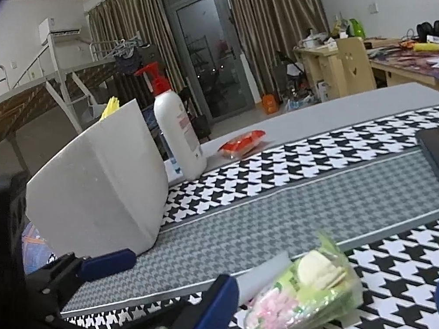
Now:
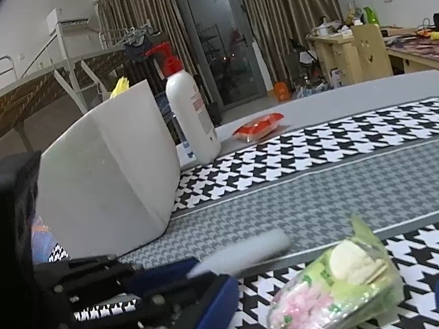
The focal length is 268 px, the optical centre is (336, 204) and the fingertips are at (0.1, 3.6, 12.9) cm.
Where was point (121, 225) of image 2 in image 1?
[113, 239]
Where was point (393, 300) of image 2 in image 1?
[352, 303]
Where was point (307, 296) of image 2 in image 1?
[277, 300]
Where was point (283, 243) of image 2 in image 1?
[260, 254]
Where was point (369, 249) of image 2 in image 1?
[333, 258]
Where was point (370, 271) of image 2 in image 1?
[332, 278]
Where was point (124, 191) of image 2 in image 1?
[117, 207]
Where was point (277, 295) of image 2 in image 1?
[253, 300]
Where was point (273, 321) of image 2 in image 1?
[248, 323]
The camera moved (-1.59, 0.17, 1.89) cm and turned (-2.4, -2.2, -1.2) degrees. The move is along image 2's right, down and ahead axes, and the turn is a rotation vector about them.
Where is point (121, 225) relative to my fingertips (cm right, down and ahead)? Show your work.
Same point in image 1: (113, 239)
Lens distortion: too large to triangulate
Depth by eye: about 22.5 cm
Right of the camera: about -23.8 cm
Down from the camera: about 2.3 cm
From the fingertips = (right, down, depth) - fingertips = (-23.8, 2.3, 22.5) - (0.1, 3.6, 12.9) = (-23.9, -1.3, 9.6) cm
Between the fingers? no
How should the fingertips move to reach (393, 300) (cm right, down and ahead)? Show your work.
Same point in image 1: (352, 303)
Lens distortion: too large to triangulate
Depth by eye: about 13.2 cm
Right of the camera: about 3.0 cm
Down from the camera: about 5.0 cm
From the fingertips = (right, down, depth) - fingertips = (3.0, 5.0, 13.2) - (0.1, 3.6, 12.9) = (2.9, 1.4, 0.3) cm
Between the fingers? maybe
